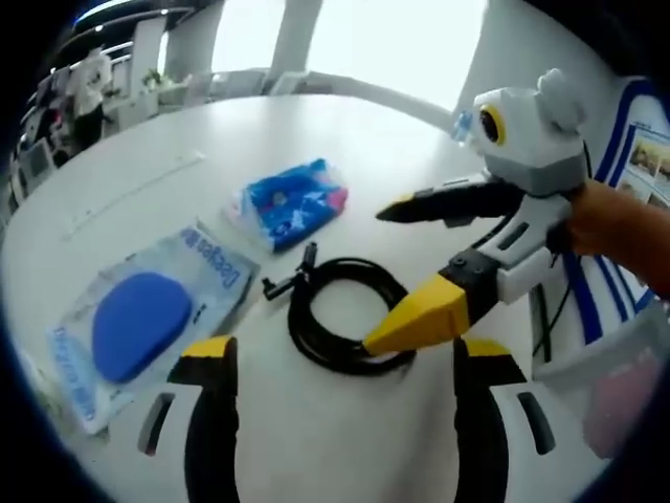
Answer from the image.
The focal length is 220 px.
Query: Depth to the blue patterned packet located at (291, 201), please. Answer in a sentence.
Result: The camera is 234 mm from the blue patterned packet located at (291, 201).
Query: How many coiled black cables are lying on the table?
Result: Just one.
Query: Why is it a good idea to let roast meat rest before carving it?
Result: Resting helps the meat hold on to its juices, so it stays moist when you slice it.
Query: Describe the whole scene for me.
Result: A fisheye view shows a large white table in a bright office-like room, with a coiled black cable, a blue rounded object on a clear printed bag, and a crumpled blue packet on it. A white, black and yellow gripper reaches in from the right towards the cable, with someone's arm behind it, while another pair of jaws shows at the bottom. A person stands in the background on the left, and bright windows are at the back.
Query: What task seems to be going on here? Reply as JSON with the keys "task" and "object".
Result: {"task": "reaching to grasp or handle an item on the table with a gripper", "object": "coiled black cable"}
